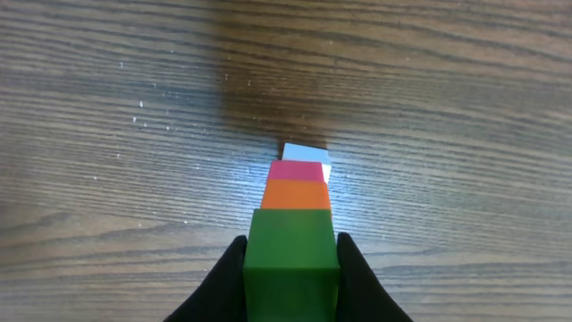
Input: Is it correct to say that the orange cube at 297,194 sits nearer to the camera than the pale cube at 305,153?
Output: yes
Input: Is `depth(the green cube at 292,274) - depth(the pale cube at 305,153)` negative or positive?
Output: negative
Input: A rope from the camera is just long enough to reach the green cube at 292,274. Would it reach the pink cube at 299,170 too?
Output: no
